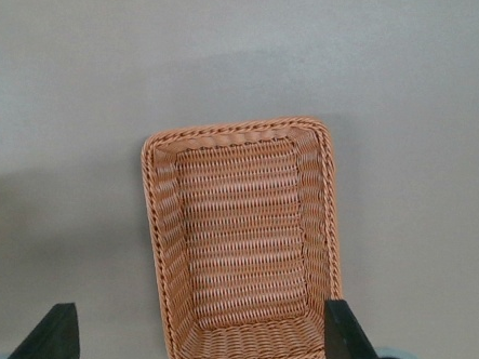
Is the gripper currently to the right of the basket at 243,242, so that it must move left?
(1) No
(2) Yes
(1)
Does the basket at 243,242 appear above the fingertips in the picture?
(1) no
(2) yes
(2)
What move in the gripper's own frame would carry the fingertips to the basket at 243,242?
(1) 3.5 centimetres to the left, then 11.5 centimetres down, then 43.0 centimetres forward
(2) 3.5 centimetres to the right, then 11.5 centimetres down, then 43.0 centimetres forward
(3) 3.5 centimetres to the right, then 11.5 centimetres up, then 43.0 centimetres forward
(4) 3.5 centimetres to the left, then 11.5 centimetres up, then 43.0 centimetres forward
(2)
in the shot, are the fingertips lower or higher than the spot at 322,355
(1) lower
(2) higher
(2)
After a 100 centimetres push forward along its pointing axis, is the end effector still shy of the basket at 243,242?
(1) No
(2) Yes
(1)
